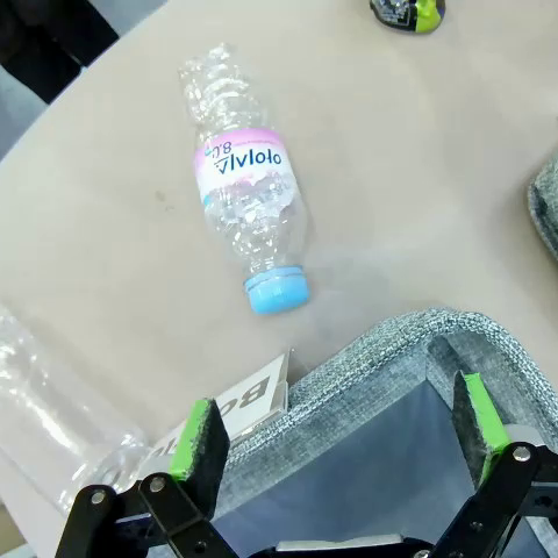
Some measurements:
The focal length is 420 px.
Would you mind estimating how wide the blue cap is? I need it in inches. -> 1.3 in
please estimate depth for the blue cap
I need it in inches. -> 8.6 in
